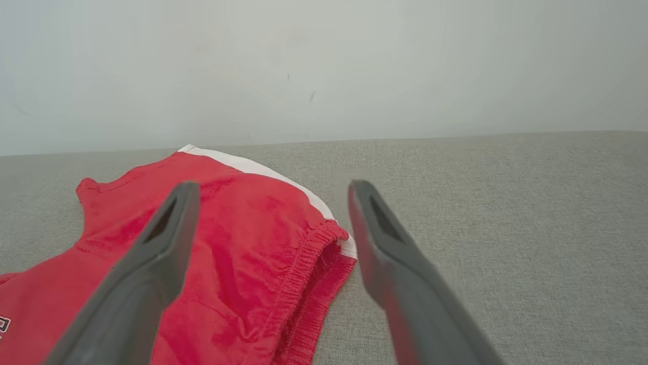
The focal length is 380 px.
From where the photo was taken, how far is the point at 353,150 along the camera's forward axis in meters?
0.412

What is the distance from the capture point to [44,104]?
611mm

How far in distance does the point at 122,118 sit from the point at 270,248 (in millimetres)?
495

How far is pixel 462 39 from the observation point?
0.488 metres

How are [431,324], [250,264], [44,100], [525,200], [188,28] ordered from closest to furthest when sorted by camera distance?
[431,324]
[250,264]
[525,200]
[188,28]
[44,100]

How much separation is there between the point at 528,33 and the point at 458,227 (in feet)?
1.056

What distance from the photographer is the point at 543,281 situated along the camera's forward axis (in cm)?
25.8

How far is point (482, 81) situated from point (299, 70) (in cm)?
24.9

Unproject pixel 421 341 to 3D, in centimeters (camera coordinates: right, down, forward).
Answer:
(1.6, 2.7, 6.7)

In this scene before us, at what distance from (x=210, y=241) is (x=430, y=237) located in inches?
6.50

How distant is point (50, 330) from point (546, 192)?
1.271ft

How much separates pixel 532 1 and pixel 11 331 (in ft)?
1.976

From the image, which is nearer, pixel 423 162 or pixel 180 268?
pixel 180 268

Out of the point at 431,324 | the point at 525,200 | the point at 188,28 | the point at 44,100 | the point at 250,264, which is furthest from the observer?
the point at 44,100

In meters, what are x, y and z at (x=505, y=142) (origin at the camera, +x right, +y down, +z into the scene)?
(0.189, -0.043, 0.410)

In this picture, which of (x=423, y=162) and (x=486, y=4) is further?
(x=486, y=4)

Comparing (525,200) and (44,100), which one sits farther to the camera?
(44,100)

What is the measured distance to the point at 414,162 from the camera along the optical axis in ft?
1.251

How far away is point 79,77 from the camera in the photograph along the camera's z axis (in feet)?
1.883

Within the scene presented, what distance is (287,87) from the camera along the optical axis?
549 millimetres

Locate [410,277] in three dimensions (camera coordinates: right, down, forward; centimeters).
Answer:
(1.7, 1.8, 7.7)

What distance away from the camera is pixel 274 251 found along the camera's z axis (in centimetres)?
25.5

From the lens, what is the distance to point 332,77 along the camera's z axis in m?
0.534
